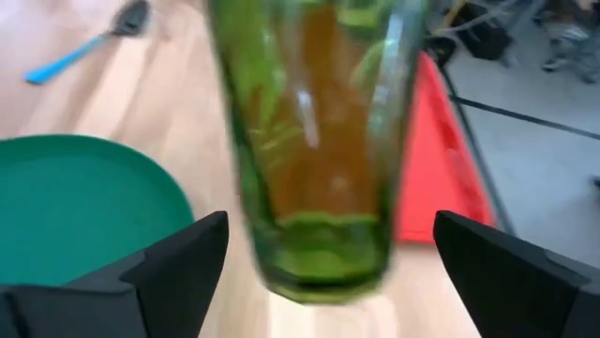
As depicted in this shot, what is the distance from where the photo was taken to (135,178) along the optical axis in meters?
0.309

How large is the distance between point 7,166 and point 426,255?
457 millimetres

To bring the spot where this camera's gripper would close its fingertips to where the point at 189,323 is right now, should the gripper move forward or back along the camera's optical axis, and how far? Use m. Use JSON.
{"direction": "back", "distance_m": 0.031}

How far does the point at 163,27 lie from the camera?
0.469 meters

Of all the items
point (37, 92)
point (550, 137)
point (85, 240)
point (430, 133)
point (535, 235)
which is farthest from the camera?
point (550, 137)

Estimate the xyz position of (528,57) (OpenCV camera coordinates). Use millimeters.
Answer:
(2180, -1079, 2886)

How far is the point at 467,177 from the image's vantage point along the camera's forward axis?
0.454 metres

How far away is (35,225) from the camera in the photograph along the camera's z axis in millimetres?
271

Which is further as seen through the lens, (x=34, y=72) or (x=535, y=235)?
(x=535, y=235)

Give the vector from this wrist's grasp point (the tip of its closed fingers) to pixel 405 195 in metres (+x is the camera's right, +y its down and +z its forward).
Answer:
(0.134, 0.018, 0.314)

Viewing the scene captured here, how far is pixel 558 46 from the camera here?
3240mm

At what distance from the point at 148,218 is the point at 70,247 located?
67 millimetres

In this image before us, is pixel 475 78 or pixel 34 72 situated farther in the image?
pixel 475 78

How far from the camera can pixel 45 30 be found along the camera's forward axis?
0.401 meters

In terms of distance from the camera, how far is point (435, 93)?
557mm

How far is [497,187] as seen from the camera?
1731 mm

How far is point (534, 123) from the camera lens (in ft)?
7.368

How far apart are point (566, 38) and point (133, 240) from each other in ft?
14.589

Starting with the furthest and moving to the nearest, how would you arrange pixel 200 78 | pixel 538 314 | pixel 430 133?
pixel 430 133, pixel 200 78, pixel 538 314

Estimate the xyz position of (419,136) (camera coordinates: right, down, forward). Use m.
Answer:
(0.194, -0.055, 0.500)

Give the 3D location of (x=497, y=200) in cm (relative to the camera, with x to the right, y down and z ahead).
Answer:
(108.7, 17.0, 167.1)

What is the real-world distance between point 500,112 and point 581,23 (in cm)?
202.0

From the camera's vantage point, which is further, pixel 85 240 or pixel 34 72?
pixel 34 72

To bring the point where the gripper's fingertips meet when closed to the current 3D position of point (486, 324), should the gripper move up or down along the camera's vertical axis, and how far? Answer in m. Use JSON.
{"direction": "down", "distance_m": 0.023}

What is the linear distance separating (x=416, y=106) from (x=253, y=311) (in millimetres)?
435

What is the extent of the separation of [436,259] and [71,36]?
568 millimetres

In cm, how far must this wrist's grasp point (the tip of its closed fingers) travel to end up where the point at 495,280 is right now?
5.2
